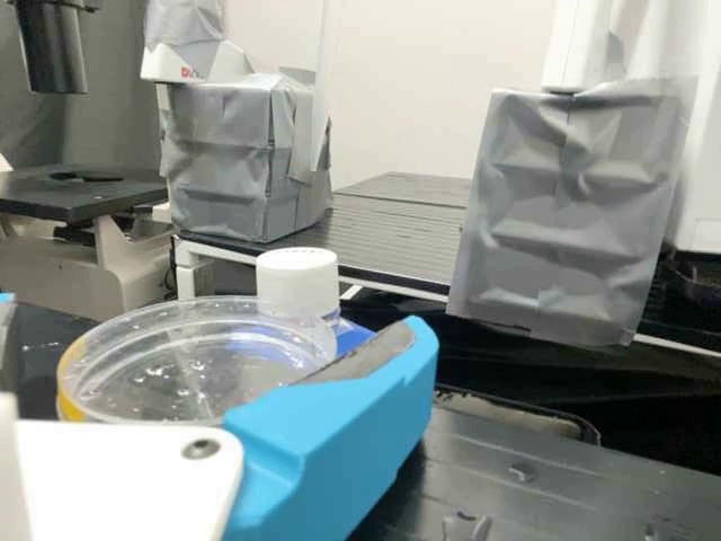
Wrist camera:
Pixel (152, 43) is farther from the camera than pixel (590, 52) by 130 mm.
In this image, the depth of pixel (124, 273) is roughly 450 mm.
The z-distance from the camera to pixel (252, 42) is 1011 mm.
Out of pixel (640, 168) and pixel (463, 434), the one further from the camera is pixel (640, 168).
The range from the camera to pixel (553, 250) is 261 mm.
